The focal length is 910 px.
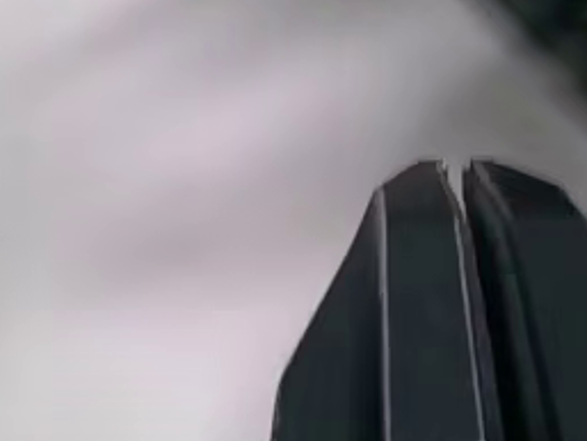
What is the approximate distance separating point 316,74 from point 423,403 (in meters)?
0.093

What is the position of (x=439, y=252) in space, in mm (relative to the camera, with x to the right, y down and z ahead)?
(12, 2, 72)

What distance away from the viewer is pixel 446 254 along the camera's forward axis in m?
0.072

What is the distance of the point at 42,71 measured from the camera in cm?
15.9

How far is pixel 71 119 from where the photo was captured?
0.155m

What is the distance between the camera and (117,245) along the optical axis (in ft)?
0.485

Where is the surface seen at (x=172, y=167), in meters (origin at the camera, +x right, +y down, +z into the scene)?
(-0.020, -0.009, 0.149)

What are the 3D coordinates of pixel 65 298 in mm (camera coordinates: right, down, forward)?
(-36, 12, 147)

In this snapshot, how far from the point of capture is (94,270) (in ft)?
0.484

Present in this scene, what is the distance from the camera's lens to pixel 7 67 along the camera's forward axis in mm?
160

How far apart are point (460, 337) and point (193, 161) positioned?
9.0 centimetres

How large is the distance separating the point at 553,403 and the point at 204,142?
9.7 cm

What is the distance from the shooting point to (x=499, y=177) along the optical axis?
82 millimetres

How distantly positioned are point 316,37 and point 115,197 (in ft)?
0.139

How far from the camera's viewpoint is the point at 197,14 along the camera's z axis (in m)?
0.155

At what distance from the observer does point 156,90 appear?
0.153 metres
